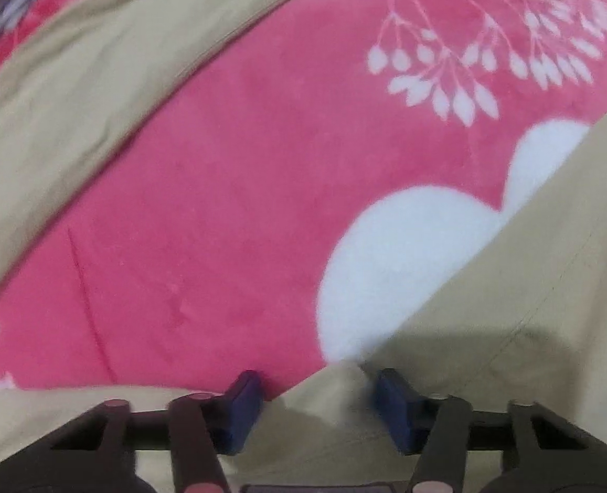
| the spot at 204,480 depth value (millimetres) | 57 |
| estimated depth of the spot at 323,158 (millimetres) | 191 |
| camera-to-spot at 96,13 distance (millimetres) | 274 |
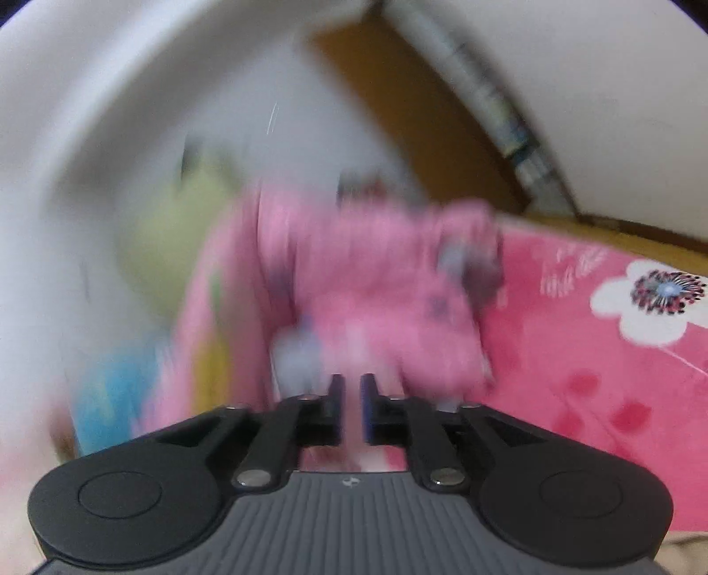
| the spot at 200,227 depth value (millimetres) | 1998 |
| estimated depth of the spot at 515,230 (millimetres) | 908 |
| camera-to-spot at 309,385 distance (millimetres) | 487 |
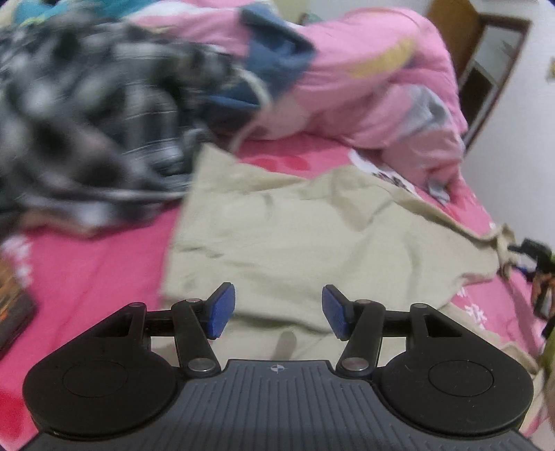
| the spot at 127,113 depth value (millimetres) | 183 |
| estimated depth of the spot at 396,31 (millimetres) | 391 |
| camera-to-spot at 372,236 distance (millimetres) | 340 |
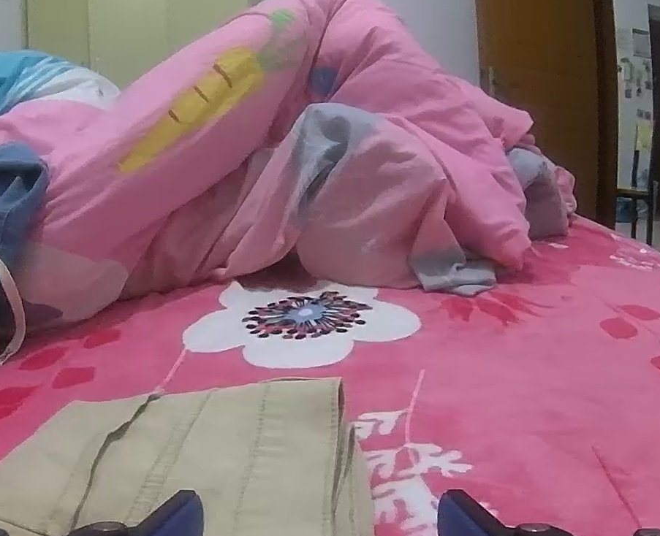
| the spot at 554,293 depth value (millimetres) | 624 |
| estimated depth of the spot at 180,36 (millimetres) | 2167 |
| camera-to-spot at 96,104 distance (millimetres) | 955 |
